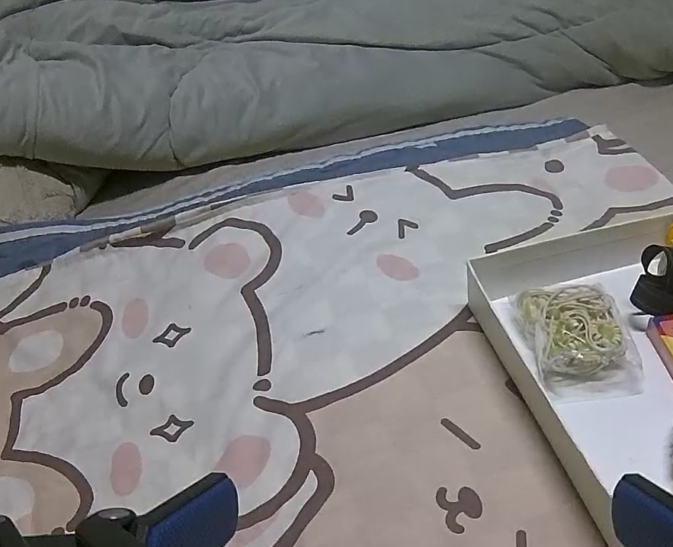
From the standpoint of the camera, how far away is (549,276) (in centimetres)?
49.5

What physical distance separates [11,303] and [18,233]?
4.37 inches

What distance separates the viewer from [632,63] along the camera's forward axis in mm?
856

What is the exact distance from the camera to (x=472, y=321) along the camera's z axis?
478 millimetres

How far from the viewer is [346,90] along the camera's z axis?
0.779 meters

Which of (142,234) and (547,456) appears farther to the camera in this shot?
(142,234)

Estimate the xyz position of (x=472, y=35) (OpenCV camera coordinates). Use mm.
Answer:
(196, -372, 808)

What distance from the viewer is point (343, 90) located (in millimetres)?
778

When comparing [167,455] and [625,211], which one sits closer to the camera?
[167,455]

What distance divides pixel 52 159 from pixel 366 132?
0.444 metres

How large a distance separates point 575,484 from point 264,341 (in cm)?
27.8

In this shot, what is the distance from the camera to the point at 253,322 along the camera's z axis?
0.506 meters

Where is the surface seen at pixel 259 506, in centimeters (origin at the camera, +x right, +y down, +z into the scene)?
(-5.5, 15.4, 35.8)

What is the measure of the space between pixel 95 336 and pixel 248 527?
27.4 cm

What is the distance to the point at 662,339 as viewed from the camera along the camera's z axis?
399 mm

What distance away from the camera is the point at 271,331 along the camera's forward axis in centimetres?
49.5

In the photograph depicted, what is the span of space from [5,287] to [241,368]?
1.110ft

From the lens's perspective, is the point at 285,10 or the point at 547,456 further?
the point at 285,10

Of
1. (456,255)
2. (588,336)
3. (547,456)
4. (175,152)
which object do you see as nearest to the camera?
(547,456)

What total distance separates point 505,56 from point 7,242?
0.751 meters

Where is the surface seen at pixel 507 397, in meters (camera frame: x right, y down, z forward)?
(0.128, 0.092, 0.406)

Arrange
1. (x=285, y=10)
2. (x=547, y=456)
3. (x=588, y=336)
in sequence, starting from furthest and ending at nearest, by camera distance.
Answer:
(x=285, y=10) → (x=588, y=336) → (x=547, y=456)

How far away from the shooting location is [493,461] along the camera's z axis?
36.3 centimetres
